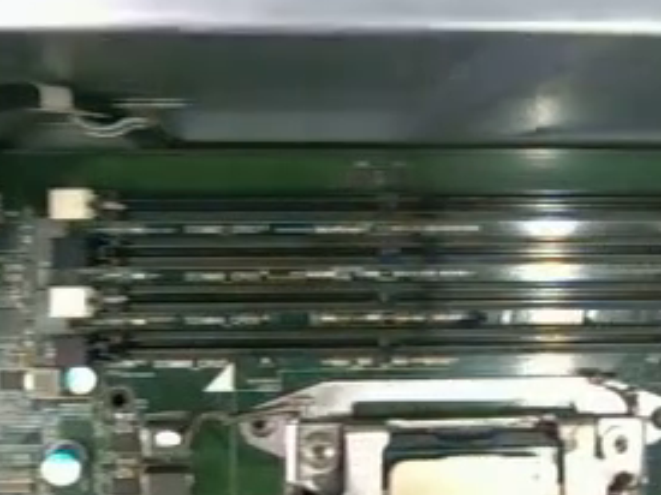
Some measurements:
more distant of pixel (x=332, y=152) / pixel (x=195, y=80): pixel (x=332, y=152)
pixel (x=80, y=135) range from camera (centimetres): 20.3
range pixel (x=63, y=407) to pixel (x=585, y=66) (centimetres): 13.4
